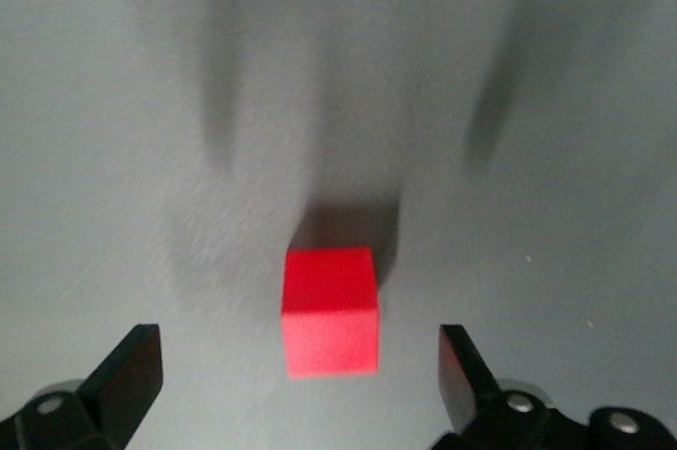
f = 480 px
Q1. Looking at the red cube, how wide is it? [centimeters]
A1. ~3.4 centimeters

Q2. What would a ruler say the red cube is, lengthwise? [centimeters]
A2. ~4.8 centimeters

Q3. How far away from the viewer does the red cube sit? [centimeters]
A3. ~16.4 centimeters

